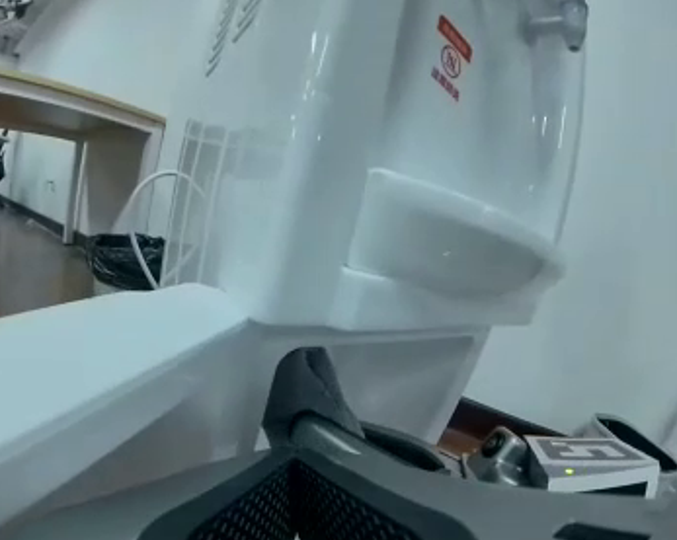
(1) Depth of pixel (x=418, y=135) from the viewer?
Solution: 13.7 cm.
(2) How far back from the lens is pixel (x=137, y=342)?
Solution: 6.3 cm.
(3) What is the Euclidean distance between pixel (x=418, y=135) and pixel (x=307, y=500)?
Solution: 16.0 cm.
(4) Depth estimate for pixel (x=307, y=500), please.
Solution: 8.1 cm.
(5) how about pixel (x=418, y=188), is it farther than 4.5 cm from the camera
Solution: Yes.
